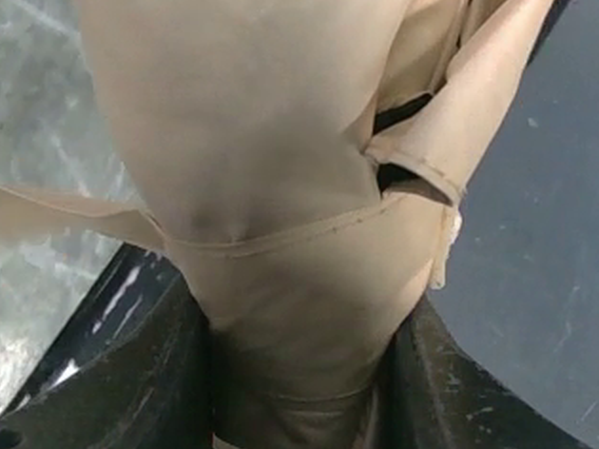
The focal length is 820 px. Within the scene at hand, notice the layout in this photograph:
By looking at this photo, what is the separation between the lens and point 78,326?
0.347m

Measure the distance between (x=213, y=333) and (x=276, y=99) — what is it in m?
0.040

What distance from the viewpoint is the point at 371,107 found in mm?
99

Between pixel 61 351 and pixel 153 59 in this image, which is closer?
pixel 153 59

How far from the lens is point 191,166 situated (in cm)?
9.9

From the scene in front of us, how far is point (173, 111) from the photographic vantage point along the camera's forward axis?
96 mm

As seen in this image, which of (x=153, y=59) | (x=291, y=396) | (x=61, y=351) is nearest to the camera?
(x=153, y=59)

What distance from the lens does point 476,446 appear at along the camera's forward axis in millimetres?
79

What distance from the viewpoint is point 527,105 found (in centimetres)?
45.9

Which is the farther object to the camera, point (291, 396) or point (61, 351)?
point (61, 351)

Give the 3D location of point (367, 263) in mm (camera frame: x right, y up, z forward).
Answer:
(9, -5, 109)

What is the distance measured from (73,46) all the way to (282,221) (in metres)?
0.261

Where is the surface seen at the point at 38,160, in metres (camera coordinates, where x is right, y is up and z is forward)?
(-0.103, 0.026, 0.334)

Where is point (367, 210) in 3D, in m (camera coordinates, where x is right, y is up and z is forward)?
(0.009, 0.002, 0.104)

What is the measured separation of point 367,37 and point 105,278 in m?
0.276

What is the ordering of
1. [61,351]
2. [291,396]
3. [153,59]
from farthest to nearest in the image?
1. [61,351]
2. [291,396]
3. [153,59]

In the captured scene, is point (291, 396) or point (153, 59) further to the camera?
point (291, 396)

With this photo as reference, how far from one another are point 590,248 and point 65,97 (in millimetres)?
322

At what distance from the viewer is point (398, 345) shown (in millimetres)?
114

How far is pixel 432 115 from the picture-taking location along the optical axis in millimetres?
102

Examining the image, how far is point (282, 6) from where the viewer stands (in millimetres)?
89

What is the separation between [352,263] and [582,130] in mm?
414

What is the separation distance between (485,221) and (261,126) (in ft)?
1.211
